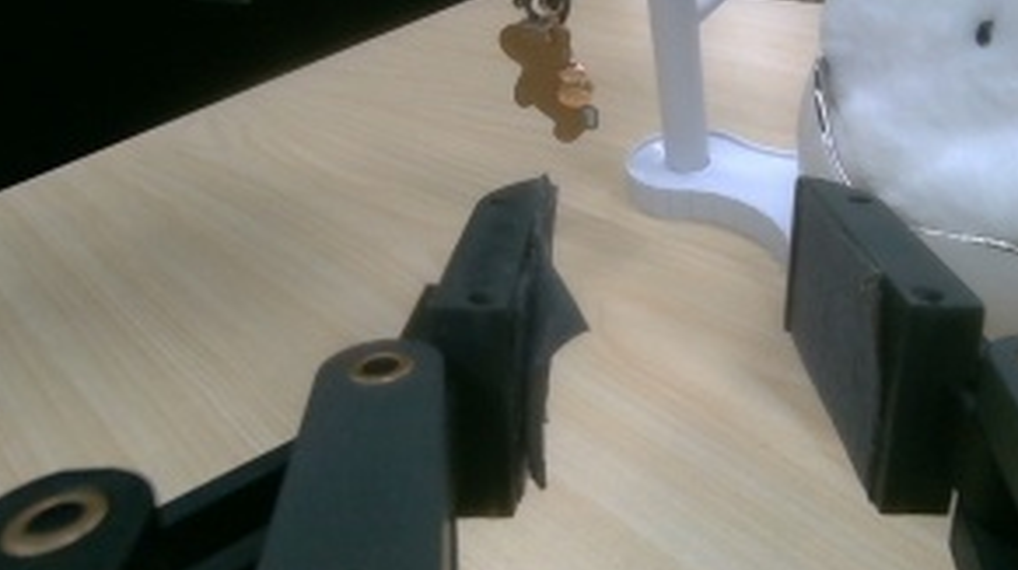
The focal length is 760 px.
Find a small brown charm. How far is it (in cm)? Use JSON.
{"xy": [557, 89], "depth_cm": 31.6}
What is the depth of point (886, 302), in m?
0.075
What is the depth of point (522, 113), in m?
0.450
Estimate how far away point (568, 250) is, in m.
0.327
